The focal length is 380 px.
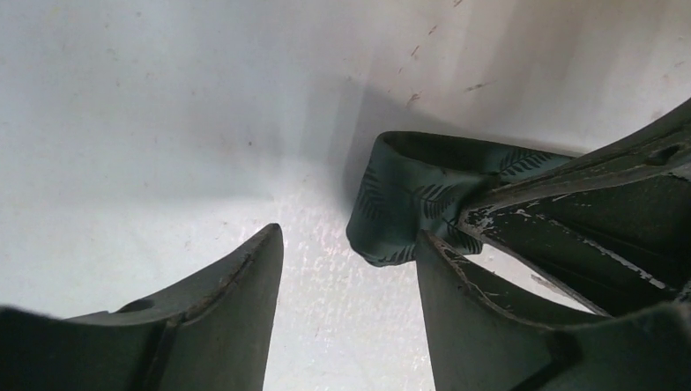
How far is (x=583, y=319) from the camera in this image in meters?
0.07

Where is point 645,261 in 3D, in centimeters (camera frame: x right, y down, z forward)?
(10.3, 2.3, 12.6)

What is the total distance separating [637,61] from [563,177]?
0.11 metres

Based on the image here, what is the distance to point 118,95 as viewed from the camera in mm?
140

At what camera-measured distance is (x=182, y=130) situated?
15.0 centimetres

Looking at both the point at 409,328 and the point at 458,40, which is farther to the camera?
the point at 409,328

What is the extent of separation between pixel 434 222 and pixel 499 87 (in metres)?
0.07

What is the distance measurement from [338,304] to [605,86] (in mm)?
180

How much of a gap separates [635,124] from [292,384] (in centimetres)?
24.1

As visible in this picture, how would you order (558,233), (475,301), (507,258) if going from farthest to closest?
(507,258) > (558,233) > (475,301)

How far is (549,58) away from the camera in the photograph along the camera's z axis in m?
0.18

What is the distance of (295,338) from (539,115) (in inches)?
6.72

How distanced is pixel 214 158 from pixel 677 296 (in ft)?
0.56

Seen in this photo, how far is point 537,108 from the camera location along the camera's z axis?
0.19 metres

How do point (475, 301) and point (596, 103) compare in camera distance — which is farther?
point (596, 103)

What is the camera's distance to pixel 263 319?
4.71 inches

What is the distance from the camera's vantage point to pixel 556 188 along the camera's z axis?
0.450 ft

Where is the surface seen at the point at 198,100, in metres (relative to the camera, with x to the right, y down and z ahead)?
(-0.057, -0.037, 0.147)

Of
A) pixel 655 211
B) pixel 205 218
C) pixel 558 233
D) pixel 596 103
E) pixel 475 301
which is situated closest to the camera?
pixel 475 301

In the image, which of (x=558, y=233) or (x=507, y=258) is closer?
(x=558, y=233)

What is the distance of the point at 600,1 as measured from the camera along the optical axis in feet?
0.57

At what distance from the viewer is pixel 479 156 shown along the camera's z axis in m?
0.18

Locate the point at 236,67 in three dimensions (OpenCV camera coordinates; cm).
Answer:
(-4.2, -5.0, 14.6)
